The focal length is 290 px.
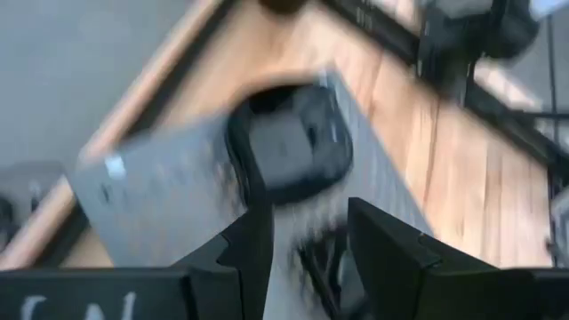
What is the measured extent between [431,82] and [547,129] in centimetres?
35.0

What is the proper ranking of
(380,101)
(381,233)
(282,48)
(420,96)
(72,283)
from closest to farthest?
(72,283), (381,233), (282,48), (380,101), (420,96)

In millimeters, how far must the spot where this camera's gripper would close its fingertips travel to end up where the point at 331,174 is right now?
80

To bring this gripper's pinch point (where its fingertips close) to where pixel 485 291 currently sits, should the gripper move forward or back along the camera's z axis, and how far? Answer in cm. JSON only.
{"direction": "back", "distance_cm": 6.7}

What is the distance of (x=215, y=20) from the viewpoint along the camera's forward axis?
0.371m

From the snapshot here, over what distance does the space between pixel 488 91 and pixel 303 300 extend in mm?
616

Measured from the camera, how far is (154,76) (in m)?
0.308

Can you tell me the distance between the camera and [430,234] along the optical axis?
248 millimetres

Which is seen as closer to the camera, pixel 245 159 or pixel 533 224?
pixel 245 159

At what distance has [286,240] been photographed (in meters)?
0.195

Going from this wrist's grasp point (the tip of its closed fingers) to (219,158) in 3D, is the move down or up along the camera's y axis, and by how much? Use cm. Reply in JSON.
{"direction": "up", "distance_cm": 2.2}

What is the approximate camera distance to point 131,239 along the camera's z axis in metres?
0.157

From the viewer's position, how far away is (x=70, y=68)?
3.374 feet

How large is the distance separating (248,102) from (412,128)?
389mm

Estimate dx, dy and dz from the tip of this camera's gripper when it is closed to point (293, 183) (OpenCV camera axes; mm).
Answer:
(-6, -7, 62)

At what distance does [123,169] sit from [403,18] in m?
0.573

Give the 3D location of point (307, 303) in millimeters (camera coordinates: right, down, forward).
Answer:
(13, 92, 188)

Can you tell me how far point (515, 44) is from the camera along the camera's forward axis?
419 millimetres

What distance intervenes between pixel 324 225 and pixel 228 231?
12.2cm

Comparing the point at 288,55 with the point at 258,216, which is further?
the point at 288,55

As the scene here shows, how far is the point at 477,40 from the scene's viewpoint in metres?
0.446

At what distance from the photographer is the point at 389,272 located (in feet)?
0.239

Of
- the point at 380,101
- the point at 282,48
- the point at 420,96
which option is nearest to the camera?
the point at 282,48

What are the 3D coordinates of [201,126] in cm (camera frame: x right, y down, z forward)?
(-5.7, -2.4, 19.3)

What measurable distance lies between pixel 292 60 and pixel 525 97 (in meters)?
0.611

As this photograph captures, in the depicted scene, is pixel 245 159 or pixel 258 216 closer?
pixel 258 216

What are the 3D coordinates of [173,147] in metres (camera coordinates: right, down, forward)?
(-0.071, -0.010, 0.181)
